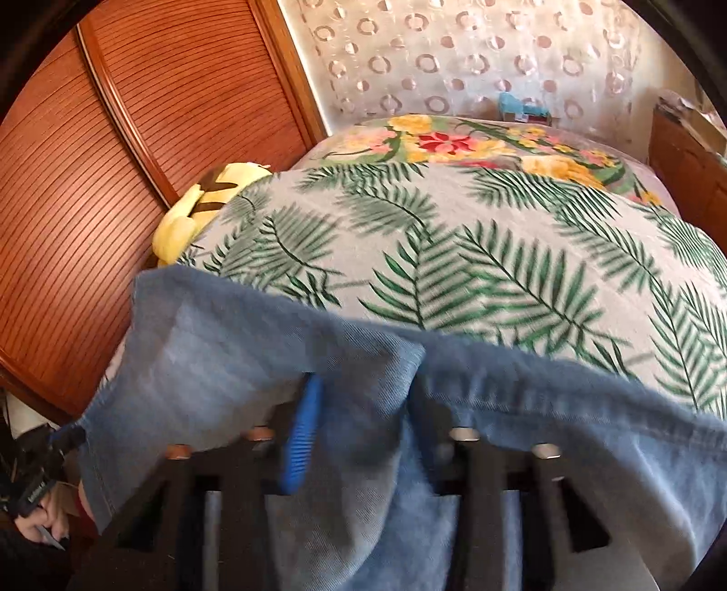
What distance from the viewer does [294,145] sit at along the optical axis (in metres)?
1.01

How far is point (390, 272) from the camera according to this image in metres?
0.20

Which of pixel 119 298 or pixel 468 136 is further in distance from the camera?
pixel 468 136

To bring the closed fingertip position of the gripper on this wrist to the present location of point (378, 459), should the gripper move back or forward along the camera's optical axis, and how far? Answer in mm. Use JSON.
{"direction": "back", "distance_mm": 27}

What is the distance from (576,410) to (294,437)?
12.8 cm

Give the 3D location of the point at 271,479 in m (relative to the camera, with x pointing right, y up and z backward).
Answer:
(-0.023, -0.044, -0.062)

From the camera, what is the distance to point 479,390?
124 millimetres

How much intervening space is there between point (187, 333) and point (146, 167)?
70.7cm

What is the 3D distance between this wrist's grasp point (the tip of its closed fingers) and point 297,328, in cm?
4.2

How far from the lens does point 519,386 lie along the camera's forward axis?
0.12m

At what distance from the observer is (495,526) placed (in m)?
0.04

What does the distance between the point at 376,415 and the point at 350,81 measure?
211.6cm

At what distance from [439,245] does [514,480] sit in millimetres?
173

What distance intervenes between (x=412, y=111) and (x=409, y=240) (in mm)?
1858

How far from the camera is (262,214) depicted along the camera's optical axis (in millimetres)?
309

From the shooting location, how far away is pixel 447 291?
0.589 ft

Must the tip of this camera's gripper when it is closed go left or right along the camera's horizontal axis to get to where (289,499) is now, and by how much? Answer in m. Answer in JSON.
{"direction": "left", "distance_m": 0.031}

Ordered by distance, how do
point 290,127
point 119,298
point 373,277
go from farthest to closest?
point 290,127 > point 119,298 > point 373,277

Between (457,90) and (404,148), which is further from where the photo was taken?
(457,90)

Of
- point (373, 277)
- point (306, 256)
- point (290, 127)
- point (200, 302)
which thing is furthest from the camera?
point (290, 127)

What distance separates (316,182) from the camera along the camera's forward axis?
0.32m

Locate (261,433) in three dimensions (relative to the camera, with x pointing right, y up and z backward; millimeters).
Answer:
(-30, -37, -77)

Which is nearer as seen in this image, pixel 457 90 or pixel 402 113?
pixel 457 90

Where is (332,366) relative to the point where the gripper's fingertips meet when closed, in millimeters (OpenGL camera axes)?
(-14, 12, 7)

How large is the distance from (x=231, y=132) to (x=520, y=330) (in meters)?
0.99

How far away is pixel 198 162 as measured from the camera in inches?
26.32

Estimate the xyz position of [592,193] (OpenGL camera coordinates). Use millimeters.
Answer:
(239, 121, -201)
